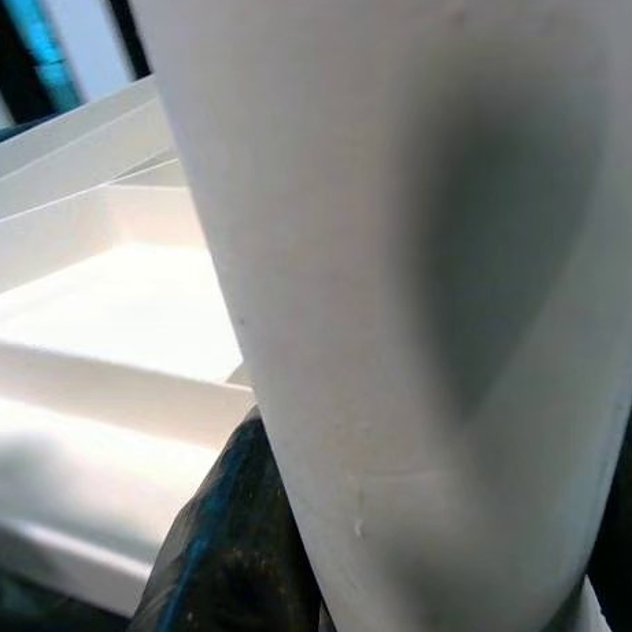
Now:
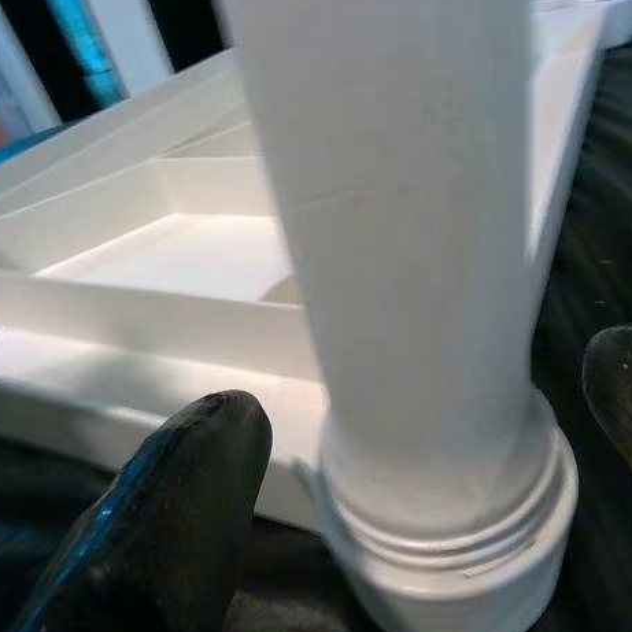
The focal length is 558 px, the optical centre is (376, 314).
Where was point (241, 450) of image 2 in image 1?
on the gripper
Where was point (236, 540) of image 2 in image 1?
on the gripper
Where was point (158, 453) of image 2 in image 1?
on the gripper
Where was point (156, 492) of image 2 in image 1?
on the gripper
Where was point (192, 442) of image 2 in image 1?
on the gripper
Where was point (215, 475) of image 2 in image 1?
on the gripper
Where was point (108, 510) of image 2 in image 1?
on the gripper
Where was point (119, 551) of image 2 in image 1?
on the gripper
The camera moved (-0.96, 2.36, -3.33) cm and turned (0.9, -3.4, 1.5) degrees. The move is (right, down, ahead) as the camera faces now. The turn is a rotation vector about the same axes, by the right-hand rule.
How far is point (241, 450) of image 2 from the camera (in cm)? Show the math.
In image 1: it moves with the camera, so can't triangulate
Depth ≈ 8.7 cm
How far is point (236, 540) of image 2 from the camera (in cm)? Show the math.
In image 1: it moves with the camera, so can't triangulate
Depth ≈ 8.3 cm
